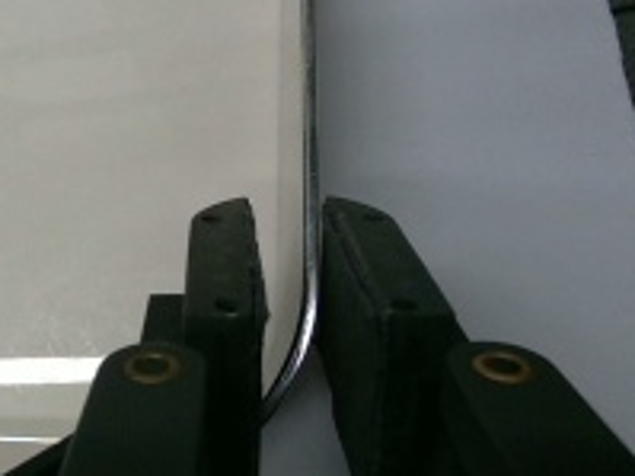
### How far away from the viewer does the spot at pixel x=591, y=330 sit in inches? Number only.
4.5

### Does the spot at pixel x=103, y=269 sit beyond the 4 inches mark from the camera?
yes

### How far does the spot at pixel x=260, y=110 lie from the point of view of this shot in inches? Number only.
5.5

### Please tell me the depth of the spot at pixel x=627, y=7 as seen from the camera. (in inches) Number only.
34.4

